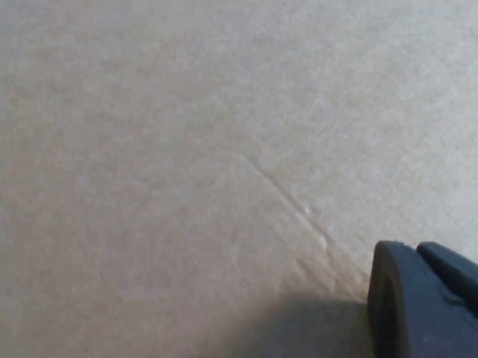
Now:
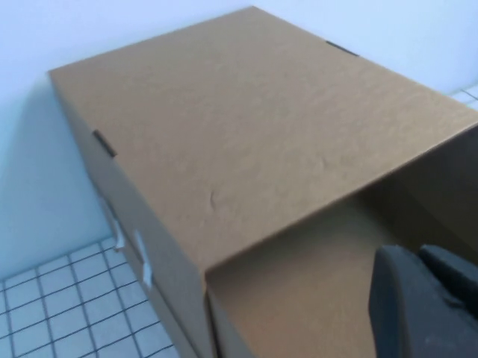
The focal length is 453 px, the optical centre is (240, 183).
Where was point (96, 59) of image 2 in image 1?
out of view
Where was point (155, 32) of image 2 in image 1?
out of view
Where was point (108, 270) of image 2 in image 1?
out of view
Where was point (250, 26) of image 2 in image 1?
out of view
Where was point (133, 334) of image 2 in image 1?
out of view
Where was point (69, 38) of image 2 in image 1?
out of view
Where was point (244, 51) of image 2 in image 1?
out of view
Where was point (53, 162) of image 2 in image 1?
out of view
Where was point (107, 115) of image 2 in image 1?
out of view
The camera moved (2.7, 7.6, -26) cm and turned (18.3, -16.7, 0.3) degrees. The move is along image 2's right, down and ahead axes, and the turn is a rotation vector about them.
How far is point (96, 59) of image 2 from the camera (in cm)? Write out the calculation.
In image 1: out of view, so can't triangulate
Depth by eye ≈ 51.3 cm
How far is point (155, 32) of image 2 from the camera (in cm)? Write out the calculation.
In image 1: out of view, so can't triangulate
Depth by eye ≈ 53.8 cm
